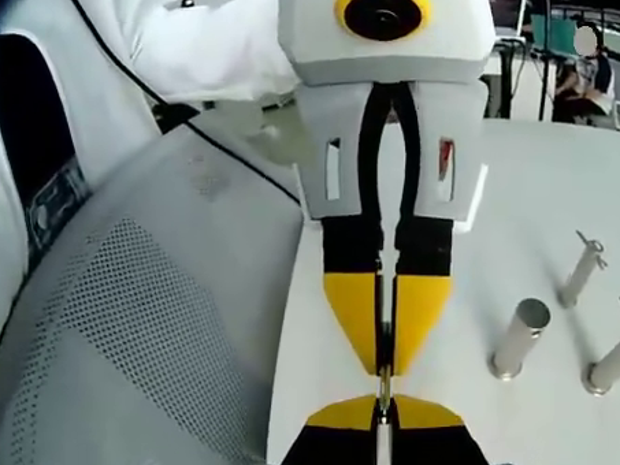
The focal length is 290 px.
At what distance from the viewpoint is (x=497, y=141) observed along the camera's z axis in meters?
0.387

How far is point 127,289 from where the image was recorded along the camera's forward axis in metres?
0.173

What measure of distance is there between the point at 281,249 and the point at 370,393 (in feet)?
0.578

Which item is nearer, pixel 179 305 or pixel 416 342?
pixel 416 342

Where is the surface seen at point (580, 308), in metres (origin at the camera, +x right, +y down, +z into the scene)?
(0.211, 0.054, 0.148)

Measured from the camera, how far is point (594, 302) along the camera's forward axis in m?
0.145

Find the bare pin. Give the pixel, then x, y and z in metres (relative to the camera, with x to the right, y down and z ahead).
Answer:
(519, 334), at (0.104, 0.050, 0.111)

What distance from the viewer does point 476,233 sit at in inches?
9.65

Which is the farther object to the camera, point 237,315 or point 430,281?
point 237,315

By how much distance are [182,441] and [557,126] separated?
2.456ft

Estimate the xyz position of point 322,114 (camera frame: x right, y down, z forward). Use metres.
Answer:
(0.003, -0.051, 0.117)

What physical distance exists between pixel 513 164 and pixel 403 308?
0.355 metres

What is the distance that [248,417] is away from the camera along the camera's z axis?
0.190 metres

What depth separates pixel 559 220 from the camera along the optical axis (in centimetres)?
22.4

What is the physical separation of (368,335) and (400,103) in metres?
0.102

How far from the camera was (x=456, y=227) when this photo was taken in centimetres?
10.0

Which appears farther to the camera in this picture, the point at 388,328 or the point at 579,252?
the point at 579,252

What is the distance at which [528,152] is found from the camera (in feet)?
1.126
